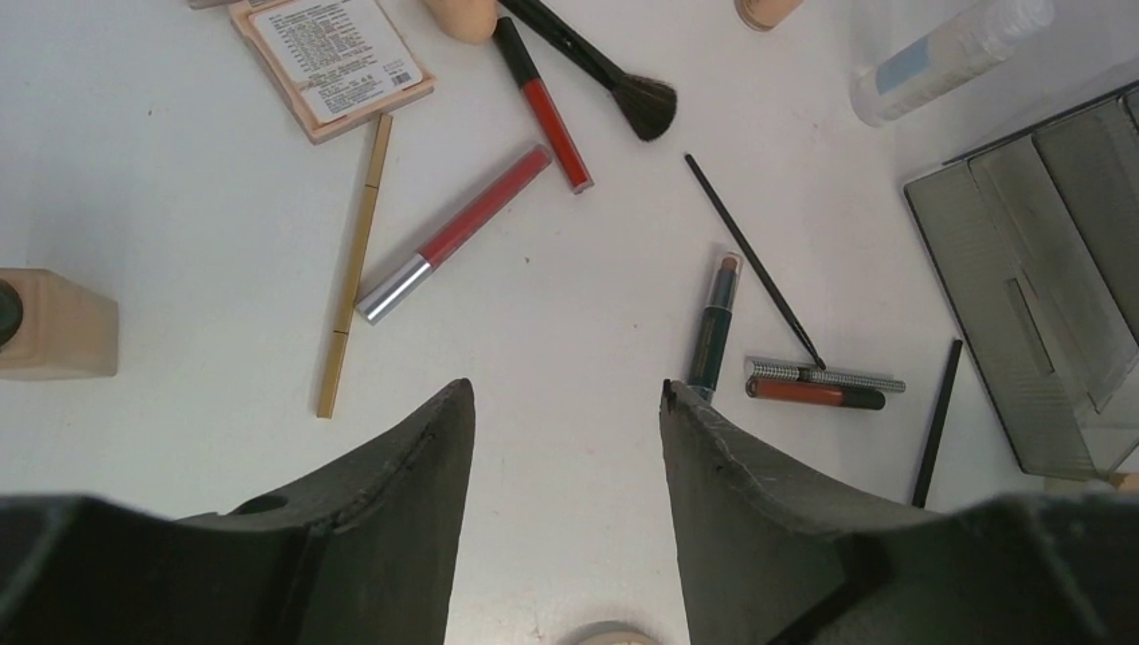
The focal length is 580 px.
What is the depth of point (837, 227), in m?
0.40
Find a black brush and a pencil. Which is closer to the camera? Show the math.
Black brush: pixel (642, 94), depth: about 33.8 cm
Pencil: pixel (345, 305), depth: about 27.3 cm
Depths: 27.3 < 33.8
Closer: pencil
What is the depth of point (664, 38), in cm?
36.8
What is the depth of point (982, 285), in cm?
40.2
